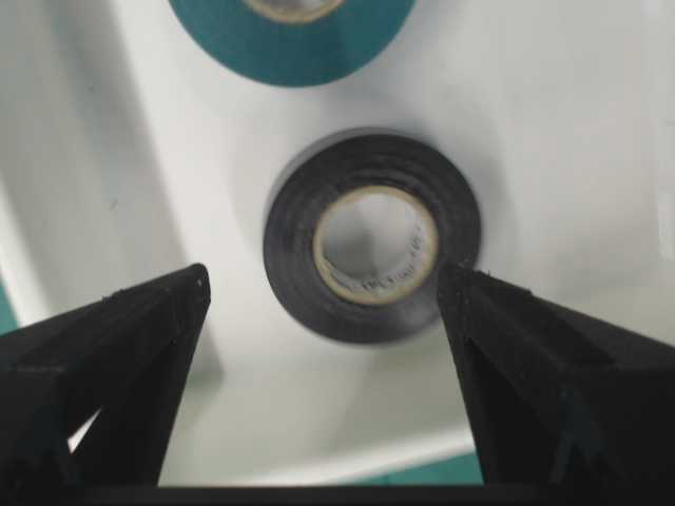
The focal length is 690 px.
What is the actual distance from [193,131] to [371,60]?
2.27 inches

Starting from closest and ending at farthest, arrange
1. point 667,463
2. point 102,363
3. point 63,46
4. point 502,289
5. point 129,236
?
point 667,463 → point 102,363 → point 502,289 → point 63,46 → point 129,236

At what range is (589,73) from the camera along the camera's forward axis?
21.5 cm

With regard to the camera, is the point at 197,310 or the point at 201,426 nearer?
the point at 197,310

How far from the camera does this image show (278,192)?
199mm

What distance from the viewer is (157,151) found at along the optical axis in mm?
207

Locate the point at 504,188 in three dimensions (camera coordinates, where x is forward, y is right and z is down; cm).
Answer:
(22.4, 5.6, -2.5)

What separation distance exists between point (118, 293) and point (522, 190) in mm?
144

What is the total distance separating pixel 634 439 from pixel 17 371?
77mm

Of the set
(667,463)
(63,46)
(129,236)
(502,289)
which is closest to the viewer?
(667,463)

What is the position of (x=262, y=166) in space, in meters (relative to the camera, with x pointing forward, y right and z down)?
(0.212, -0.022, -0.030)

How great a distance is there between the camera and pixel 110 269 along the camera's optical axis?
0.206 metres

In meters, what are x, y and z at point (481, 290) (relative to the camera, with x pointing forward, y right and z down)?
(0.129, 0.028, 0.005)

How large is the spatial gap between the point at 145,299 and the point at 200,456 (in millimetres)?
103

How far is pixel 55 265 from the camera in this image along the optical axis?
0.181 m

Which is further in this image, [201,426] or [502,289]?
[201,426]

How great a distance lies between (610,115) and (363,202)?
0.281ft

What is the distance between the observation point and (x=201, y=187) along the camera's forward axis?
212mm

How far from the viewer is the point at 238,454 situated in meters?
0.212

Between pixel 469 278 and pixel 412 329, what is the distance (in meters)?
0.080

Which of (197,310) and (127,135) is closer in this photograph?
(197,310)

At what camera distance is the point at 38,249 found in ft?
0.576

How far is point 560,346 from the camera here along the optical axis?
0.323 ft
